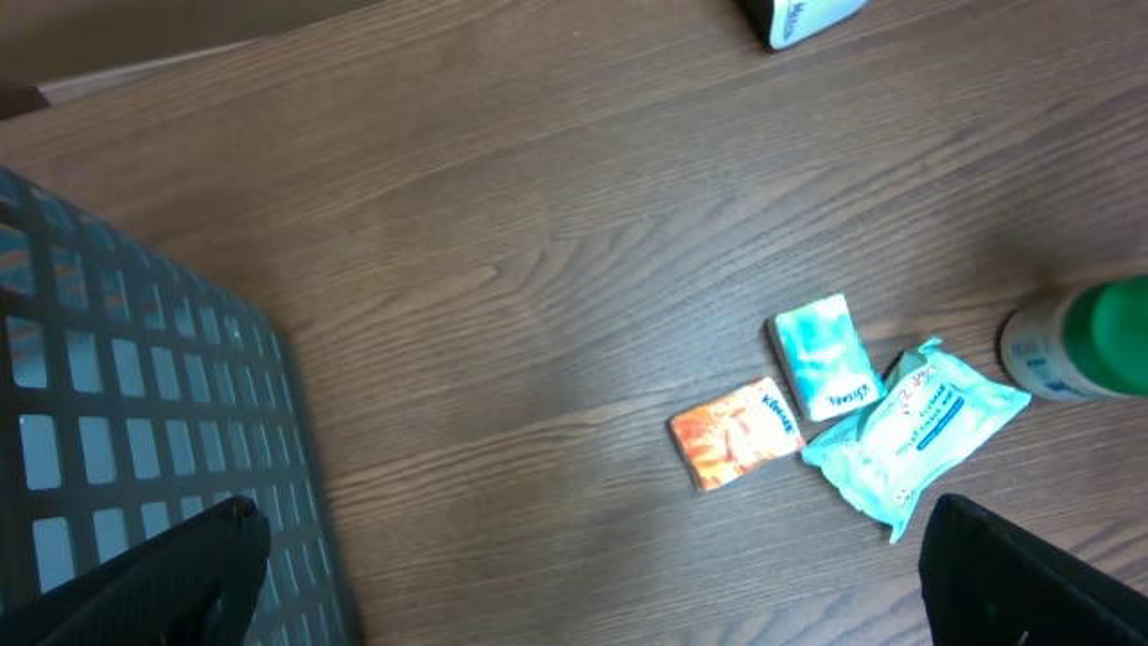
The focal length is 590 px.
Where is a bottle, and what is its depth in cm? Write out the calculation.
Position in the image: (1073, 340)
Edge pixels: (1074, 289), (1074, 401)
Apparent size = 401 - 289 = 112 px
Physical size ≈ 6.6 cm
Distance from the camera = focal length * physical size / apparent size = 590 * 6.6 / 112 = 34.8 cm
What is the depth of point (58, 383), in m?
0.208
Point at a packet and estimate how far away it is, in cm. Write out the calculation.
Position in the image: (903, 440)
Edge pixels: (847, 499), (971, 369)
Apparent size = sqrt((971 - 847)^2 + (499 - 369)^2) = 180 px
Physical size ≈ 11.7 cm
Distance from the camera = focal length * physical size / apparent size = 590 * 11.7 / 180 = 38.4 cm
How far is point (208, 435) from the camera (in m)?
0.292
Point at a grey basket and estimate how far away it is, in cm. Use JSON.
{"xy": [153, 422], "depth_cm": 25.3}
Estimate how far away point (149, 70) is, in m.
0.505
